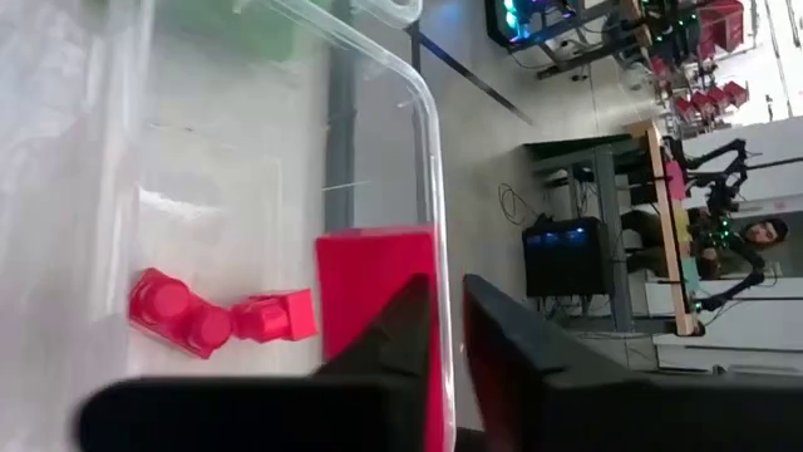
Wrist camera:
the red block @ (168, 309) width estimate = 3.4 centimetres
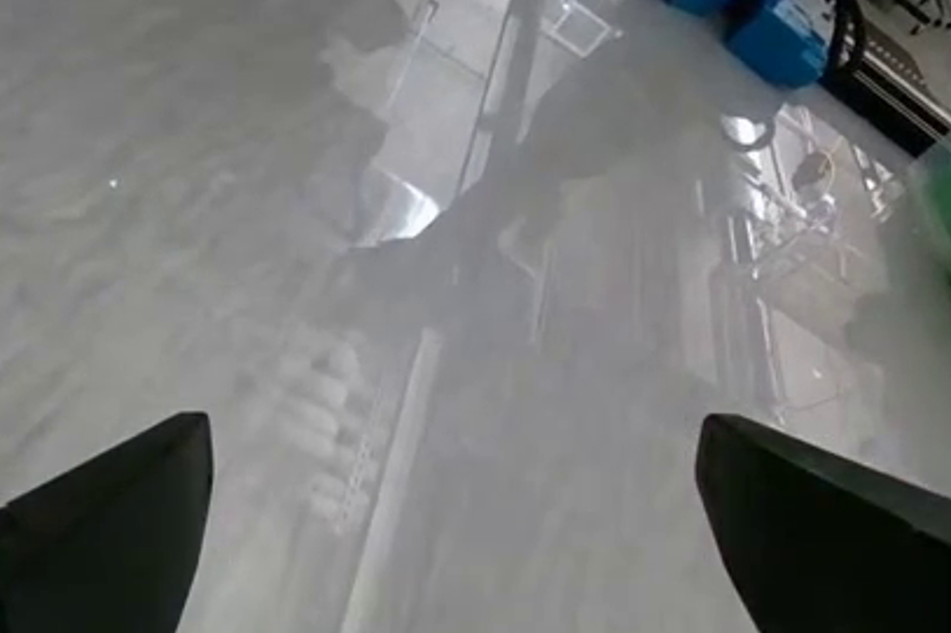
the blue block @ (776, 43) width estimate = 5.6 centimetres
